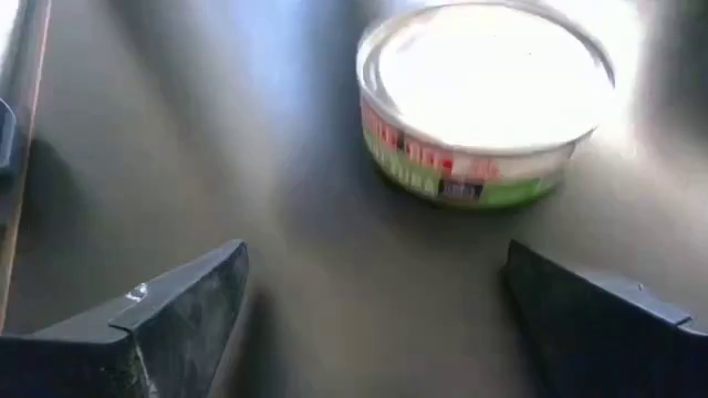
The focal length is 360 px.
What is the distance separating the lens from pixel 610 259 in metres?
0.115

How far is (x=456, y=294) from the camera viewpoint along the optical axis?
0.370 ft

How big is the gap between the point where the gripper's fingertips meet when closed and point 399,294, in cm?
1.4

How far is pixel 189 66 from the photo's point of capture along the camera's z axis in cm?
20.4

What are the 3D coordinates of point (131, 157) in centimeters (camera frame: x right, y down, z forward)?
(-10.1, -1.9, 16.4)

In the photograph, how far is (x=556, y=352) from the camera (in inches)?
3.46

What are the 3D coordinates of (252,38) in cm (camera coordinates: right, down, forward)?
(-6.0, -9.7, 21.6)

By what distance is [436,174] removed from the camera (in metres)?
0.116

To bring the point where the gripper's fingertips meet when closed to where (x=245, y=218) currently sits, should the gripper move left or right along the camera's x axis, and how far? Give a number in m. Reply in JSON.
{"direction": "left", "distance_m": 0.051}

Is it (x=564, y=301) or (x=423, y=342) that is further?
(x=423, y=342)

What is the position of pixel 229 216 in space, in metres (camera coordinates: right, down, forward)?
(-0.047, 0.007, 0.139)

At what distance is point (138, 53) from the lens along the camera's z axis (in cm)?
21.8

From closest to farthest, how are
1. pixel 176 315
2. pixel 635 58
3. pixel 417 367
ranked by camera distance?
pixel 176 315
pixel 417 367
pixel 635 58

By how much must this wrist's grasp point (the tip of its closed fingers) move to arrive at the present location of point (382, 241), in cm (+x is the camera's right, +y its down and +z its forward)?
(0.0, -0.4, 1.7)

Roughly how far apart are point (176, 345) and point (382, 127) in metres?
0.084

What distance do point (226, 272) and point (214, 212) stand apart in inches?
2.14

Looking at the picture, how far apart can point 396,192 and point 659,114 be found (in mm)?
117

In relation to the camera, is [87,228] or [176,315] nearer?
[176,315]

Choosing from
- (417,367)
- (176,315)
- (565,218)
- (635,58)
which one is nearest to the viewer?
(176,315)

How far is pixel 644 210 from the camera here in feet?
0.405

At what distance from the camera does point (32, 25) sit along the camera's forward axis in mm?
245

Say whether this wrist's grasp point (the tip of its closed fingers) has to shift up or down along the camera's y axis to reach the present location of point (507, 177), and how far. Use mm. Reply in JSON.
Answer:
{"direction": "up", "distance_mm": 25}

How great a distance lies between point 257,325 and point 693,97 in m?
0.198

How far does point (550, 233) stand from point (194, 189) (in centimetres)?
13.6

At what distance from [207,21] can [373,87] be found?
17.2 centimetres

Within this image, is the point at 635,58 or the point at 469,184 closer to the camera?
the point at 469,184

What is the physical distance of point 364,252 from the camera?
124 mm
